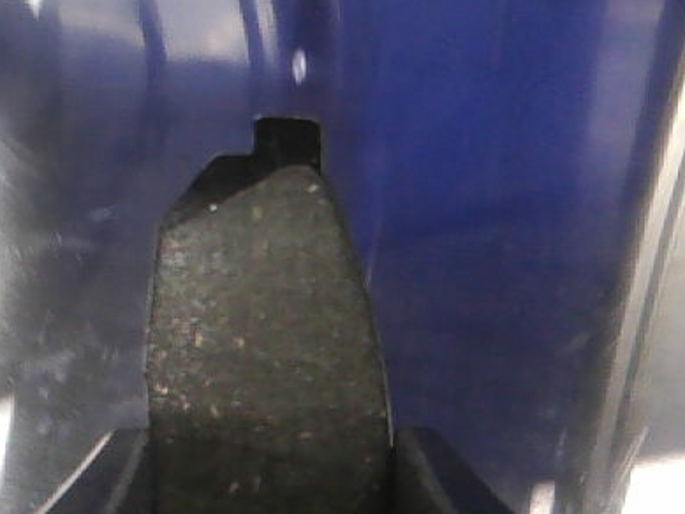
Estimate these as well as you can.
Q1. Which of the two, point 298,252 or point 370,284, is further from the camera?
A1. Point 370,284.

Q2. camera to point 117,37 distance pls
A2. 45.6 cm.

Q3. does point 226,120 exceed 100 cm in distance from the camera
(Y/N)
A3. N.

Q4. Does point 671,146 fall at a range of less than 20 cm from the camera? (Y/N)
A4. N.

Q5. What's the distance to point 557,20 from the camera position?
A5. 44.4 cm.

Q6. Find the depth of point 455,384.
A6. 31.6 cm.

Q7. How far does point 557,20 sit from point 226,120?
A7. 17.2 cm.

